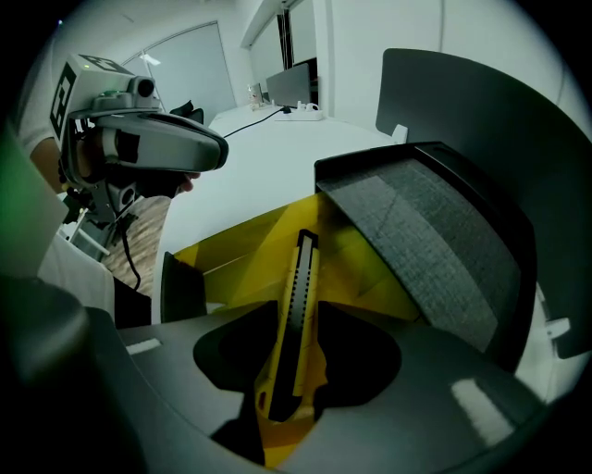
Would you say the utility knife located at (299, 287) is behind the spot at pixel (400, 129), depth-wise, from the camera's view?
No
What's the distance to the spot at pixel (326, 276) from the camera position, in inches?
Around 5.1in
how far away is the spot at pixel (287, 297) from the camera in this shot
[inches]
Around 4.2in
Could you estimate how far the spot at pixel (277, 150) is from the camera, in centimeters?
Around 30.9cm
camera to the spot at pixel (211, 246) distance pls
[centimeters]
Around 12.1cm
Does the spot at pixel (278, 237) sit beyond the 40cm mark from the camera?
No
